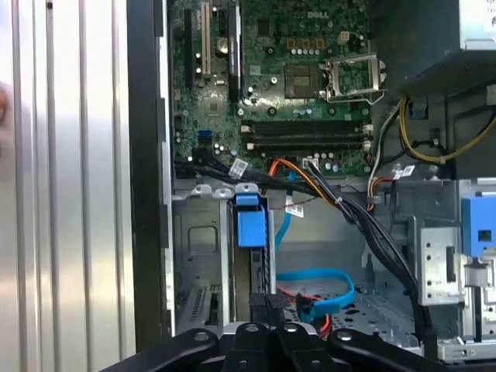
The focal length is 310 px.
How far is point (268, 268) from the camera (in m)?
0.246
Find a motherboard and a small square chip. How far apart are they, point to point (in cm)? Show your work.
Motherboard: at (277, 77), depth ≈ 37.8 cm
Small square chip: at (302, 84), depth ≈ 37.9 cm
Gap across the image ≈ 3.2 cm
Depth gap = 37.9 − 37.8 = 0.1 cm
Total distance = √(gap across the image² + depth gap²) = √(3.2² + 0.1²) = 3.2 cm
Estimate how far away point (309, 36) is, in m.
0.379
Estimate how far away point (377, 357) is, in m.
0.105
